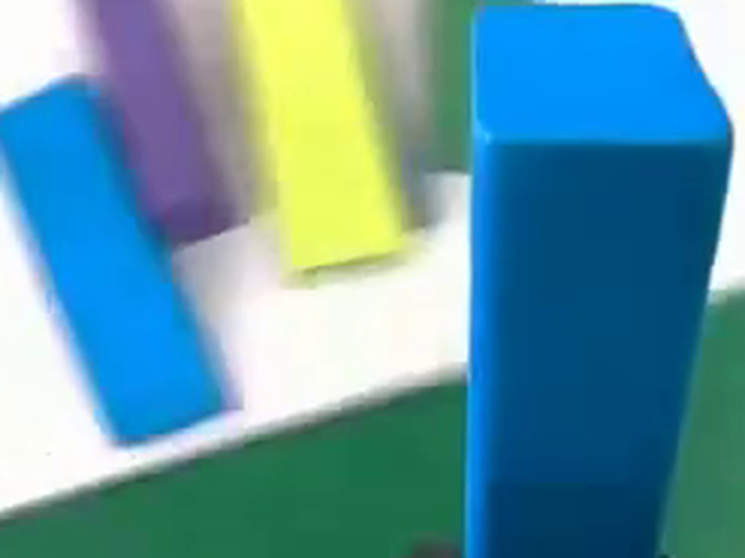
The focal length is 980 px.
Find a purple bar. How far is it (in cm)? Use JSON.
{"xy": [140, 49], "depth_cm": 21.0}
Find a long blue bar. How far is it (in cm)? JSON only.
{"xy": [595, 342], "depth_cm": 6.1}
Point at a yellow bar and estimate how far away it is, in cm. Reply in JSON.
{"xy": [309, 79], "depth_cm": 20.7}
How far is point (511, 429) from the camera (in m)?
0.065
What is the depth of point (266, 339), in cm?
21.9
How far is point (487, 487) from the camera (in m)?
0.068
